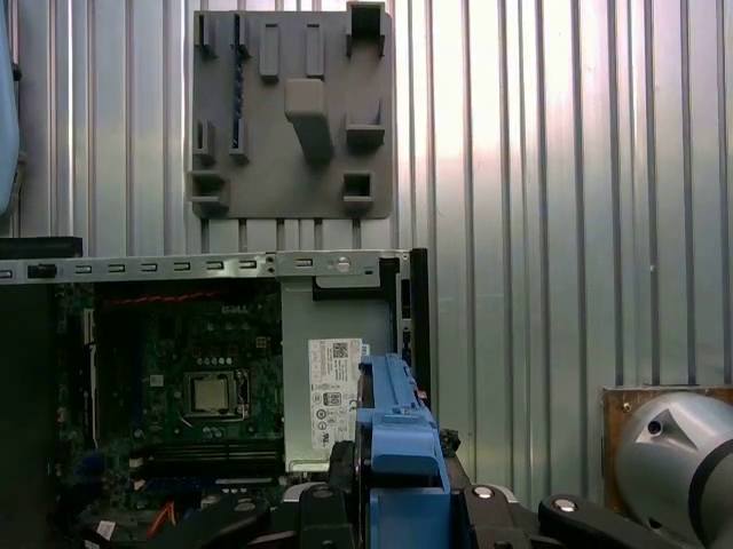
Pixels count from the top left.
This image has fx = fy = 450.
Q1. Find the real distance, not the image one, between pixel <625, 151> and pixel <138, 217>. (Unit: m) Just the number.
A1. 0.521

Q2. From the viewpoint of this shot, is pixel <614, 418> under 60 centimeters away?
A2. Yes.

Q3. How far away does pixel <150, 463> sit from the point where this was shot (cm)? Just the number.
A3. 44.3

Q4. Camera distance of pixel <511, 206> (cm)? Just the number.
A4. 47.8

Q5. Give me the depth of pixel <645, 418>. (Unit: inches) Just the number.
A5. 17.7

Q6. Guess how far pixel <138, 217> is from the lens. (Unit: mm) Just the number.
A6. 469

